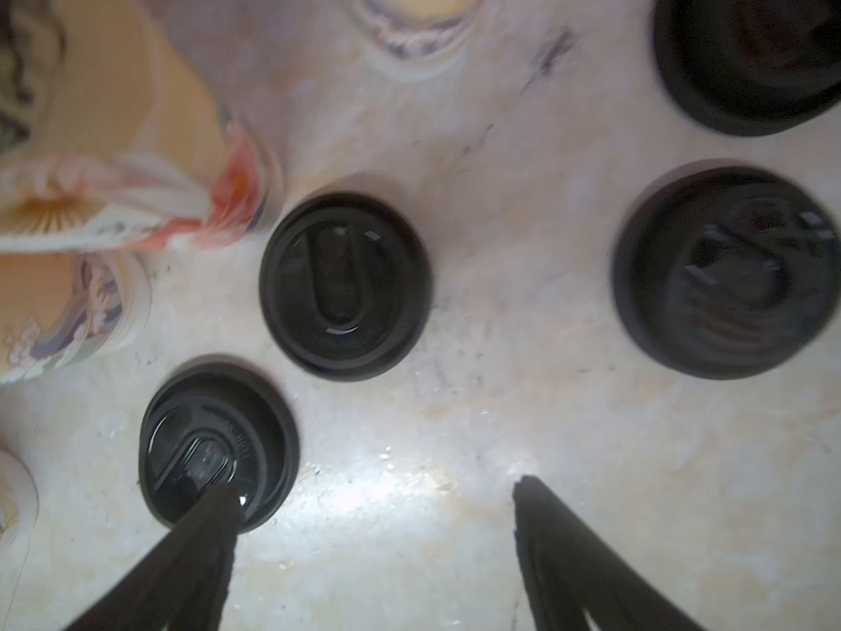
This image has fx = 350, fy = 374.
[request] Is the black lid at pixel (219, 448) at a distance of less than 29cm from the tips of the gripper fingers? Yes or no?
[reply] Yes.
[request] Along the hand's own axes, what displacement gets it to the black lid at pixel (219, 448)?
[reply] Left by 8.0cm, down by 5.3cm and forward by 7.1cm.
